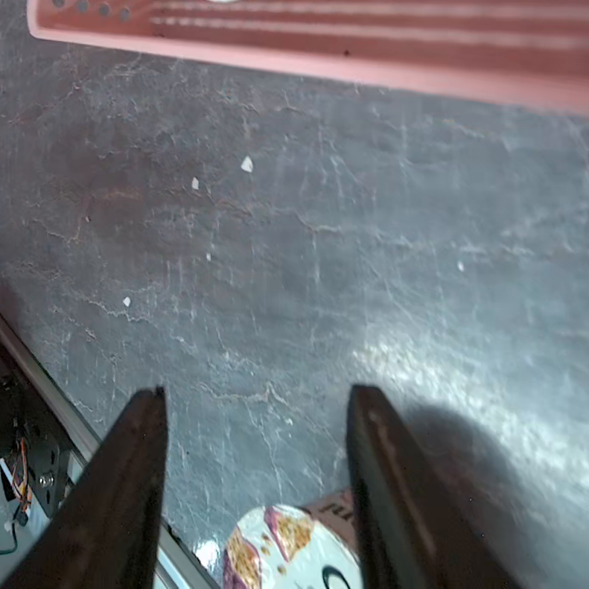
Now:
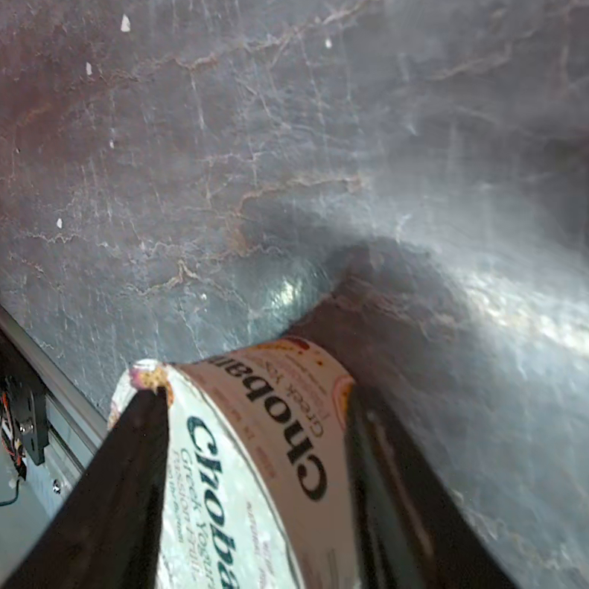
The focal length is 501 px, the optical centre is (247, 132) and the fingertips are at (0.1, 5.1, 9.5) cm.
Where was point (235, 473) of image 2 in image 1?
out of view
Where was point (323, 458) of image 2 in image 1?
out of view
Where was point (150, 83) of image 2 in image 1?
[265, 223]
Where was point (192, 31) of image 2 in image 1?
[321, 201]
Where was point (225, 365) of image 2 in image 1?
[340, 512]
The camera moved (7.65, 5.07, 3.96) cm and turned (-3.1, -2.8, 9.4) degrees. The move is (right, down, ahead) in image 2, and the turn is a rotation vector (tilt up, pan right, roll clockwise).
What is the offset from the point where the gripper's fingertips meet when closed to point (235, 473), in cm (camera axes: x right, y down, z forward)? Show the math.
In image 1: out of view, so can't triangulate
Depth ≈ 13.1 cm
Right of the camera ≈ -0.3 cm
Down from the camera ≈ 8.3 cm
From the fingertips = (right, down, depth) - fingertips = (-0.3, 8.3, 13.1) - (0.1, 5.1, 9.5) = (-0.4, 3.2, 3.6) cm
If I closed now, would that point be between the fingertips? no
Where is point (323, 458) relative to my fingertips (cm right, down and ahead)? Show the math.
In image 1: out of view, so can't triangulate
Depth ≈ 13.6 cm
Right of the camera ≈ 2.1 cm
Down from the camera ≈ 8.3 cm
From the fingertips = (right, down, depth) - fingertips = (2.1, 8.3, 13.6) - (0.1, 5.1, 9.5) = (2.0, 3.2, 4.1) cm
If I closed now, would that point be between the fingertips? no
